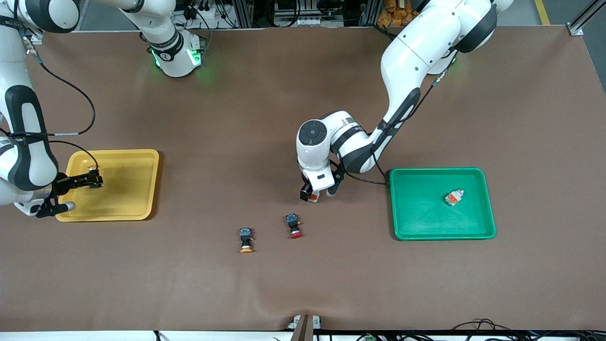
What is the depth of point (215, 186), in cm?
111.3
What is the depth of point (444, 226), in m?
1.057
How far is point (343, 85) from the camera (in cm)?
125.7
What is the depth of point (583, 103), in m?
1.211
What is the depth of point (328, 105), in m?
1.229
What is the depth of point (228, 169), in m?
1.136
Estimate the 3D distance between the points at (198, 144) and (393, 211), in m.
0.756
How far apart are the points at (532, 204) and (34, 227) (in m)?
1.735
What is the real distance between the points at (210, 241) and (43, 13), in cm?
73.6
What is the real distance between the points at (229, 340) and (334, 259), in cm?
40.8
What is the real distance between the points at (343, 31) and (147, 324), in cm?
132.2
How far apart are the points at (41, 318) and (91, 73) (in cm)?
93.5
